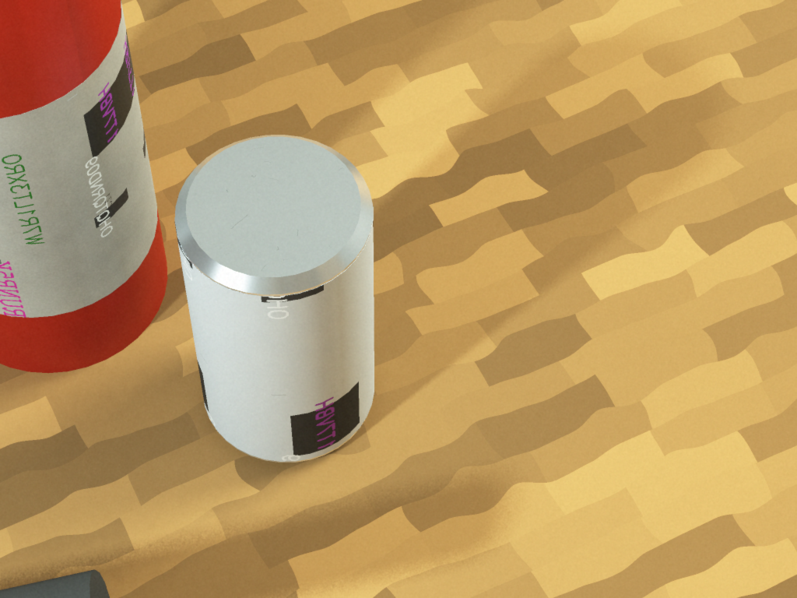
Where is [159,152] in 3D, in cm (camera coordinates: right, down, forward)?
(-10.1, -6.2, 76.2)

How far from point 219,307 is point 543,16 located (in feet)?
0.904

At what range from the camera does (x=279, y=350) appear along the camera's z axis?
0.610 meters

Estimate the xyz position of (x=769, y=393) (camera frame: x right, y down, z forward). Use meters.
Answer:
(0.144, 0.037, 0.699)

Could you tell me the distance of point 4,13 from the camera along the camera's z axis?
537 mm

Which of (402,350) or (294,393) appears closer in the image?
(294,393)

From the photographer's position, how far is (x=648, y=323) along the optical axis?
0.717 m

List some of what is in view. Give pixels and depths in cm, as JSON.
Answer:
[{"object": "can", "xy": [280, 294], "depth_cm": 58.1}]

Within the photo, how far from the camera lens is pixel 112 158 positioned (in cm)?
62.2

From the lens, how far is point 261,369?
24.44 inches

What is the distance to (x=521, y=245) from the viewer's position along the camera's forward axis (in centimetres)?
73.7

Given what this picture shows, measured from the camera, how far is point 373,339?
658mm

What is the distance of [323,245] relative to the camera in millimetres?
587

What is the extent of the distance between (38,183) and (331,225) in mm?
101

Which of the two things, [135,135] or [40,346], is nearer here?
[135,135]

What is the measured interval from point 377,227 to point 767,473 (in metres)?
0.187

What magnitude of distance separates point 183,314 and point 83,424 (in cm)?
6.1

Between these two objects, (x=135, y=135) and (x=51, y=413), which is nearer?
(x=135, y=135)
